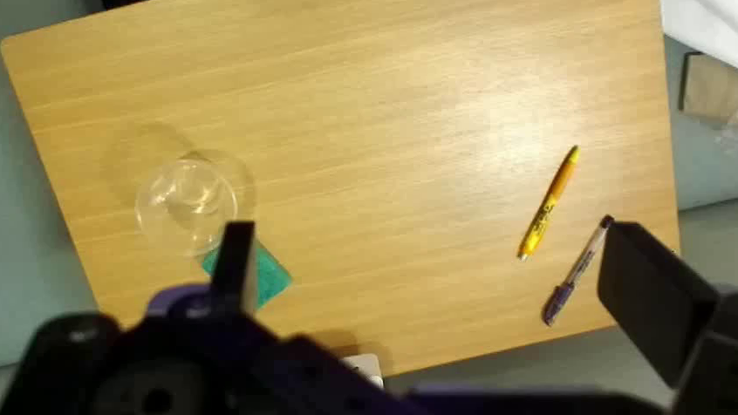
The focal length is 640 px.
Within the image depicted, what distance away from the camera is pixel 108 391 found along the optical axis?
10.0 centimetres

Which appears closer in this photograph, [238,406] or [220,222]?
[238,406]

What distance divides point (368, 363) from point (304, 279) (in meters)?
0.121

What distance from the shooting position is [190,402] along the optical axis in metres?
0.115

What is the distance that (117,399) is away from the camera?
10.8cm

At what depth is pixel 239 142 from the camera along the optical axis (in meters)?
0.652

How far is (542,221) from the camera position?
0.715 meters

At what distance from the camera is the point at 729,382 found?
0.313 feet

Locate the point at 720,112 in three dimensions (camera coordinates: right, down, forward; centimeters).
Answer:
(54.4, -15.1, 104.9)

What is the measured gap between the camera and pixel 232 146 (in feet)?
2.144

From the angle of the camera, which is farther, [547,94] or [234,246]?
[547,94]

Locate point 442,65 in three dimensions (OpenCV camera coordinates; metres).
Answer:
(0.073, -0.144, 0.651)

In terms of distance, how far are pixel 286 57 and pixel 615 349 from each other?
0.560 metres

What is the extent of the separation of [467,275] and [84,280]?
1.950ft

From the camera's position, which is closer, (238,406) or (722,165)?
(238,406)

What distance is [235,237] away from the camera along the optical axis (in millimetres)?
143

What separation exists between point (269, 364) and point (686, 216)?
3.960 feet

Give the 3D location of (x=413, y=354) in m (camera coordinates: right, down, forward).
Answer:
(0.050, 0.172, 0.769)

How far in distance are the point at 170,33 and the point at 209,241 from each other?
0.224 meters

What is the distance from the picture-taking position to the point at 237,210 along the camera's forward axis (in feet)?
2.225

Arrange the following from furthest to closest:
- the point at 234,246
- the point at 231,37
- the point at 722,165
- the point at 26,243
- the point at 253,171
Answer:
the point at 722,165 → the point at 26,243 → the point at 253,171 → the point at 231,37 → the point at 234,246

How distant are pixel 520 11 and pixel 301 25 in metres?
0.217

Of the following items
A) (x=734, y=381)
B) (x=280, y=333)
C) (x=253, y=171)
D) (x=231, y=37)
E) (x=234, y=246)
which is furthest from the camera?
(x=280, y=333)
